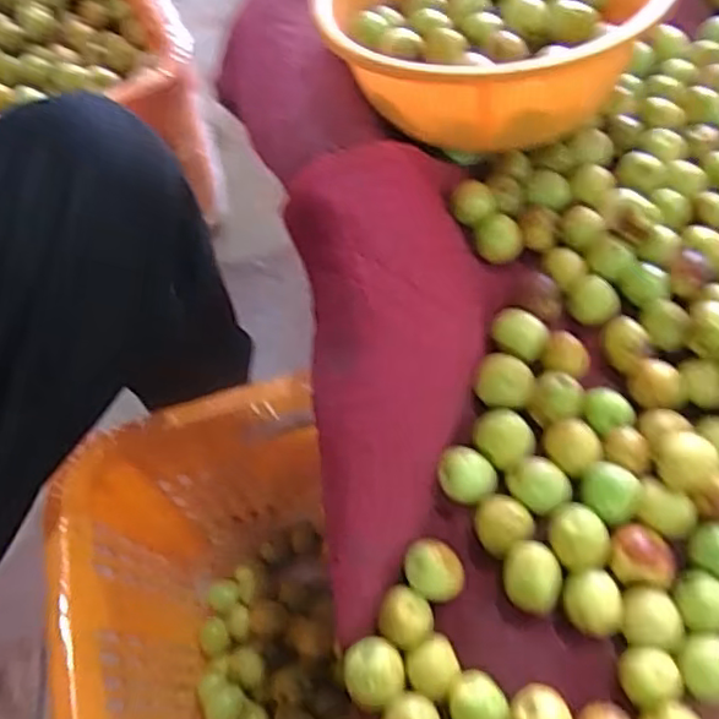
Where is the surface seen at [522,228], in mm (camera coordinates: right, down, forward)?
(125, -99, 531)

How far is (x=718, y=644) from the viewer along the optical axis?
15.04 inches

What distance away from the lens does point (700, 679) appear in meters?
0.381

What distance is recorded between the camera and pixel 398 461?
448mm

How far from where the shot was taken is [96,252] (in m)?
0.480

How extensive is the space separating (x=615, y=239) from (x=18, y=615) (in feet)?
2.226

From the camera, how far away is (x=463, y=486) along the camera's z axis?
447mm

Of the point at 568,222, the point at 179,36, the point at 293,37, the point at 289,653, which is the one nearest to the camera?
the point at 568,222

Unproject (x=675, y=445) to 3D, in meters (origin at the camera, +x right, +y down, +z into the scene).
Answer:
(0.194, 0.052, 0.421)

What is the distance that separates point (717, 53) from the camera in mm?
593

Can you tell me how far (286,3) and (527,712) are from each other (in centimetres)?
57.3

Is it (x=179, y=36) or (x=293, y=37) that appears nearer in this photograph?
(x=293, y=37)

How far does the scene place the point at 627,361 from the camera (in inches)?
18.87

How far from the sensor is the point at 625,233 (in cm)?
50.6

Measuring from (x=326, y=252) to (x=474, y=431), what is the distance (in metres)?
0.155

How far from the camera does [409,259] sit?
476 mm

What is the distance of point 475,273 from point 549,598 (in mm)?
231

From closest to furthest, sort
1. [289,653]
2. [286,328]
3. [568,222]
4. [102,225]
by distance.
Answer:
[102,225], [568,222], [289,653], [286,328]

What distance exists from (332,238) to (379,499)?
0.573 feet

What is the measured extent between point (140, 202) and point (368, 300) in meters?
0.153

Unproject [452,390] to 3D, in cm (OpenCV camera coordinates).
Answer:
(6.4, 2.0, 47.2)

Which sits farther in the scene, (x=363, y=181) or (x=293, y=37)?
(x=293, y=37)

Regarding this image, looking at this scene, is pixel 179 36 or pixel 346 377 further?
pixel 179 36
